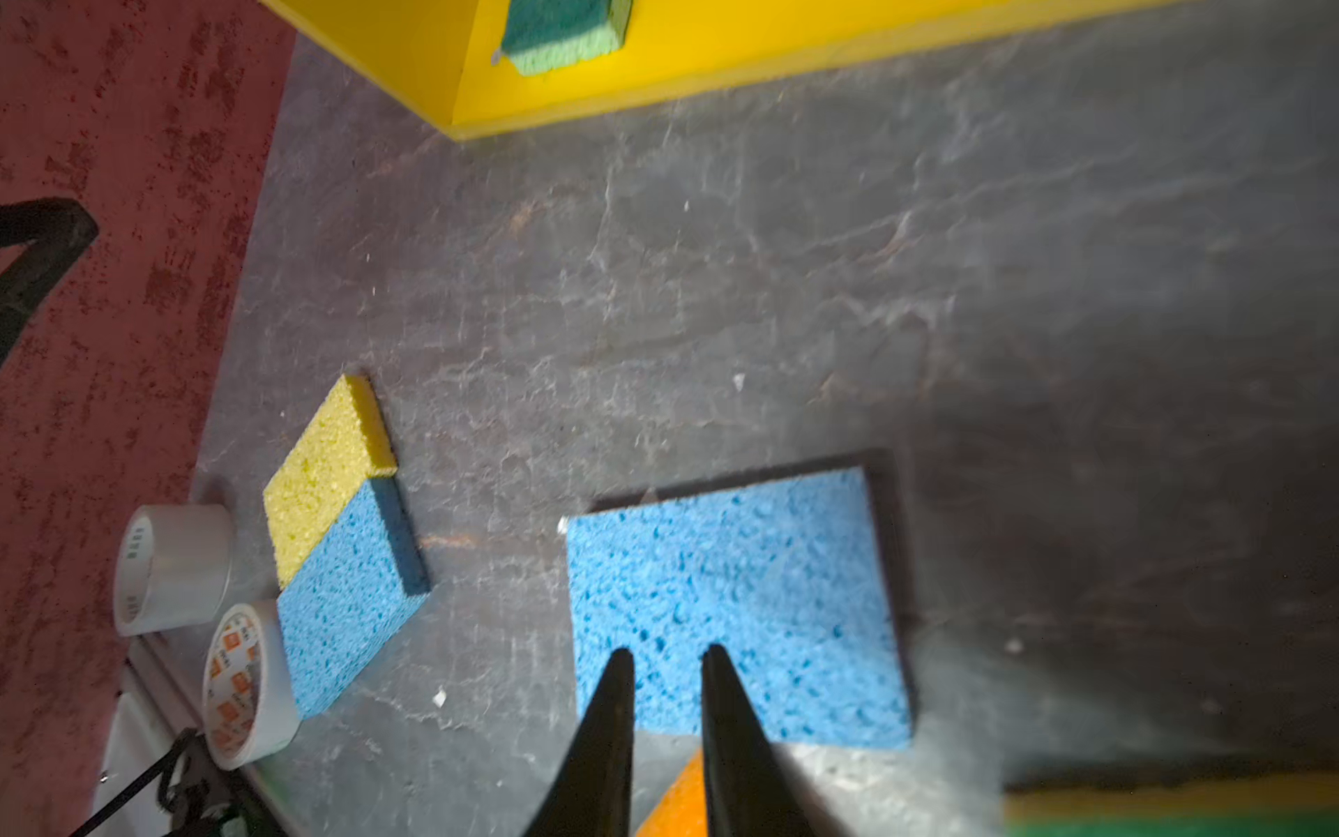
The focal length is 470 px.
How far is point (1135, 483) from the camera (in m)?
0.12
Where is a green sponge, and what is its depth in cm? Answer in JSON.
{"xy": [560, 33], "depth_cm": 22.3}
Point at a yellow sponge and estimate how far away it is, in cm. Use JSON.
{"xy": [341, 451], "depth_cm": 29.9}
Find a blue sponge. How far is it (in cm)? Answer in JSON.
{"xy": [750, 570], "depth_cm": 16.4}
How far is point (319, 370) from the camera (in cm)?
36.0
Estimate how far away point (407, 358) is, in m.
0.30
